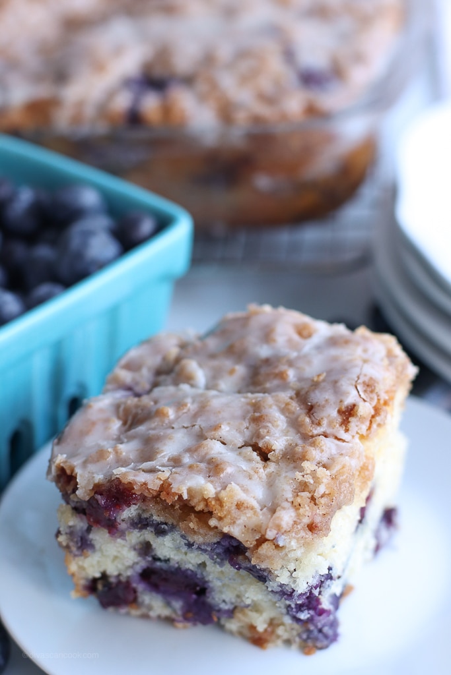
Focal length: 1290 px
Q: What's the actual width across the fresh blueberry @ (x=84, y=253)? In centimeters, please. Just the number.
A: 1.7
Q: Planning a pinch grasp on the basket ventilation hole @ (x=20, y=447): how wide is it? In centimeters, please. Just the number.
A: 0.6
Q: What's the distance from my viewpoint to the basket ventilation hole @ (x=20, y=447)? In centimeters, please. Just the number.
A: 33.6
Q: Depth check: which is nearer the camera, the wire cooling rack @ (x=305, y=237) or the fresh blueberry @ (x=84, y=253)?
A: fresh blueberry
